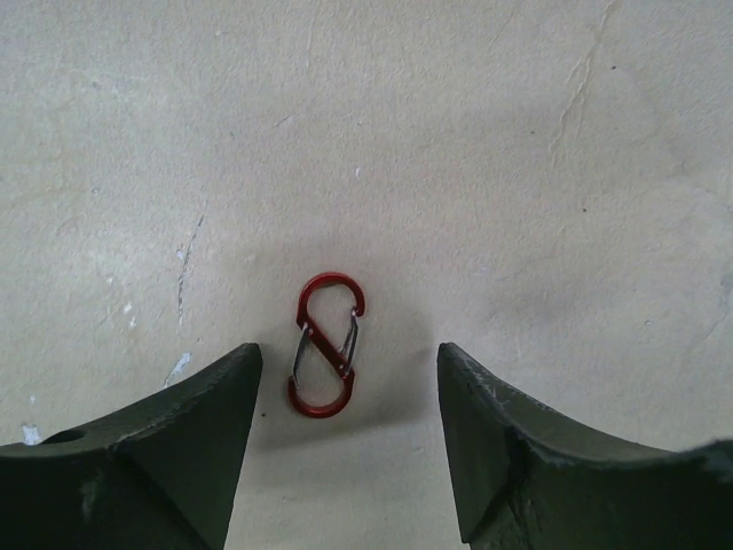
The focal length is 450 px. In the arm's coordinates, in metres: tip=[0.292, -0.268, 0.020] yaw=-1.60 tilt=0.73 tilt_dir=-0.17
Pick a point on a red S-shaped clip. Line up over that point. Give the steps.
Red S-shaped clip: at (326, 345)
Spot straight below the gripper: (345, 348)
Gap right in the image ≈ -0.006 m
Gap up in the image ≈ 0.002 m
Image right, in the arm's axes = (cos(yaw), sin(yaw)) = (cos(-1.60), sin(-1.60)) = (-0.029, -1.000)
Image up, in the arm's axes = (-sin(yaw), cos(yaw)) = (1.000, -0.029)
Move = gap right × image right + gap up × image up = -0.006 × (-0.029, -1.000) + 0.002 × (1.000, -0.029) = (0.002, 0.006) m
Target = tip + move = (0.292, -0.268) + (0.002, 0.006) = (0.294, -0.262) m
Length of the move = √(0.002² + 0.006²) = 0.006 m
Lined up already (within 0.02 m)? 0.006 < 0.02, so yes
